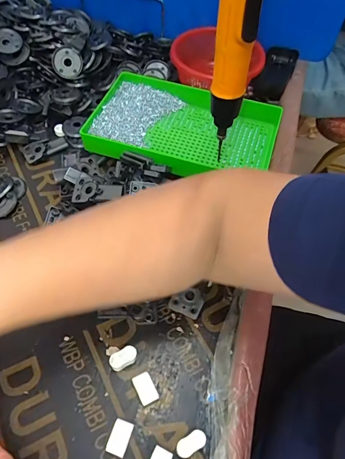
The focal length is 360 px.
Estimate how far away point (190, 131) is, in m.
0.487
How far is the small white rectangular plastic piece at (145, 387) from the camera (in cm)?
33.1
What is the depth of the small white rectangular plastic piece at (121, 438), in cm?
30.9
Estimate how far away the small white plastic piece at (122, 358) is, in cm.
34.3
